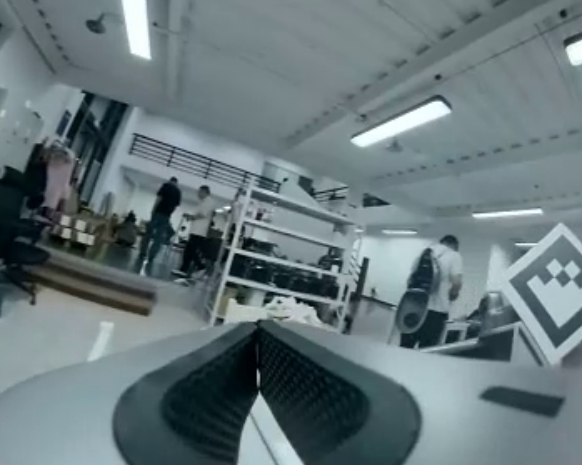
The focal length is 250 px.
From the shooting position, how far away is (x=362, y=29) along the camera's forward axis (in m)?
1.553

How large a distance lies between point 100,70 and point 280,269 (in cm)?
392.4

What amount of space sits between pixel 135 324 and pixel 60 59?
12.123ft

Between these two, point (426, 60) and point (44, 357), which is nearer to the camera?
point (44, 357)

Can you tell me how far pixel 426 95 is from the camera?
214.8cm

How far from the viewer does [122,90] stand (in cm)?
269.2

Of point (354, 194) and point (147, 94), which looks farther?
point (354, 194)

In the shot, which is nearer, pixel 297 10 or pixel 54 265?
pixel 297 10

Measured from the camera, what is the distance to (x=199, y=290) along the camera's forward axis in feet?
11.327

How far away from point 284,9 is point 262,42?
1.455ft

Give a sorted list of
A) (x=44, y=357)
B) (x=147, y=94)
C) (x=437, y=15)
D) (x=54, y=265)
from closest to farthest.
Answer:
1. (x=44, y=357)
2. (x=437, y=15)
3. (x=54, y=265)
4. (x=147, y=94)

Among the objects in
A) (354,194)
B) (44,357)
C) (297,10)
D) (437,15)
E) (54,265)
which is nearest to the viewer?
(44,357)

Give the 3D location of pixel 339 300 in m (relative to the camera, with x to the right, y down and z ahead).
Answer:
(0.766, 1.077, 3.969)

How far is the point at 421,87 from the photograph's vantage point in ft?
6.719

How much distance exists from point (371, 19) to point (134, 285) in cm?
372.3

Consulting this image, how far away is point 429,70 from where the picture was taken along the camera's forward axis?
63.59 inches

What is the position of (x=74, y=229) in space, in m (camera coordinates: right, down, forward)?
(-3.117, 0.044, 2.852)

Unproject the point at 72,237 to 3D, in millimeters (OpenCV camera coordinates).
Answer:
(-3138, 170, 2847)

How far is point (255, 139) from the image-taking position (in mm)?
3654

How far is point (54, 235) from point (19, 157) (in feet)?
4.688

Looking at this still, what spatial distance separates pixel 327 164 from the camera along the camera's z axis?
4212 mm

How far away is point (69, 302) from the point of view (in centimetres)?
196.5

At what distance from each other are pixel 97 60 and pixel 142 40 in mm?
1619
